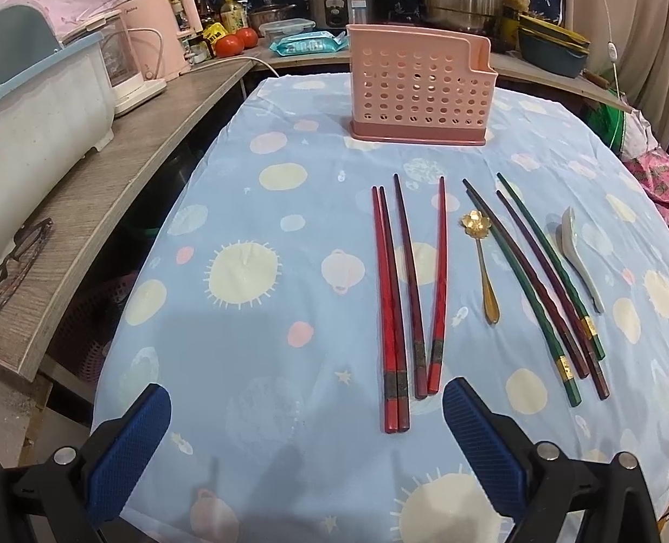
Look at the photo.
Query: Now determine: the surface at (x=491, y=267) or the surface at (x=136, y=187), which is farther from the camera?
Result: the surface at (x=136, y=187)
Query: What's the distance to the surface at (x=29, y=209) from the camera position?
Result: About 26.2 cm.
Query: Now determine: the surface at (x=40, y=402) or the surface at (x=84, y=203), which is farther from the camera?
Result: The surface at (x=84, y=203), by depth.
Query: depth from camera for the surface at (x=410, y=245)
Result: Maybe 28.1 cm.
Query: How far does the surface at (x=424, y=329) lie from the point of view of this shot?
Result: The surface at (x=424, y=329) sits about 23.0 cm away.
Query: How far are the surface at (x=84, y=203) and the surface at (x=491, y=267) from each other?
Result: Just about 41.8 cm.
